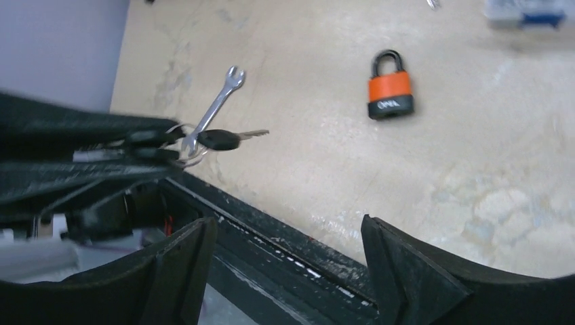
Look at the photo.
(1) What does the padlock @ 390,104 measure across? Answer in a sentence.
Solution: For the padlock @ 390,104, the width is 40 millimeters.
(2) How far is the padlock @ 390,104 from me, looking through this camera? Answer in a sentence.
Solution: Measured from the camera, the padlock @ 390,104 is 299 millimeters away.
(3) What's the z-distance of the wrench @ 234,81 from the camera? Answer in a sentence.
Solution: The z-distance from the camera to the wrench @ 234,81 is 439 millimeters.
